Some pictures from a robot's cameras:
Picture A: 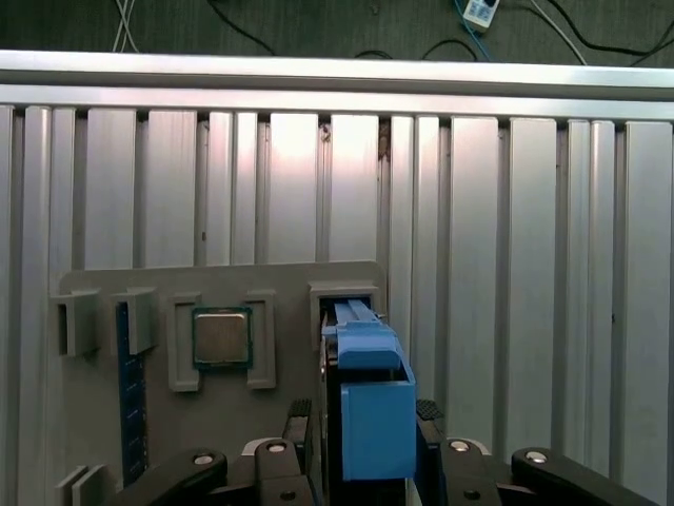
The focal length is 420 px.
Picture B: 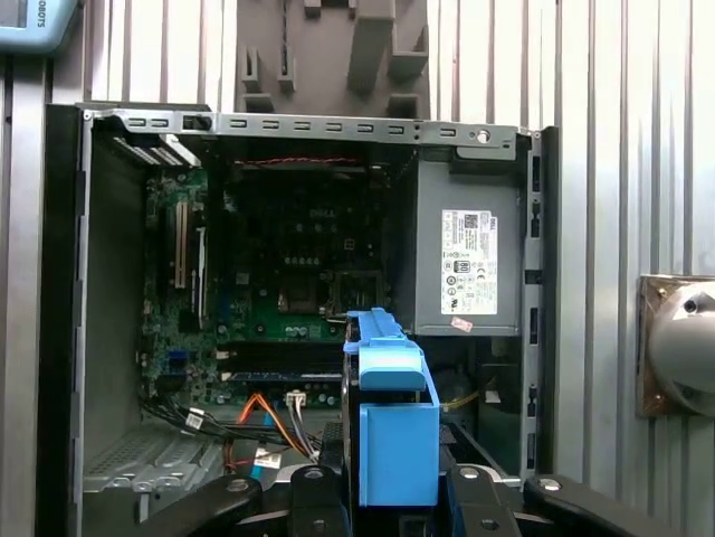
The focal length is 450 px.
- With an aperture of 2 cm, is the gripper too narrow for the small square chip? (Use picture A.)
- yes
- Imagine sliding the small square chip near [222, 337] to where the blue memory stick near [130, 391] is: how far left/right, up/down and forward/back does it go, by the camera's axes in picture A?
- left: 5.3 cm / down: 3.0 cm / back: 0.8 cm
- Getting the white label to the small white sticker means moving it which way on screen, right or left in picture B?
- left
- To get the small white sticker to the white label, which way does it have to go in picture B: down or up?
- up
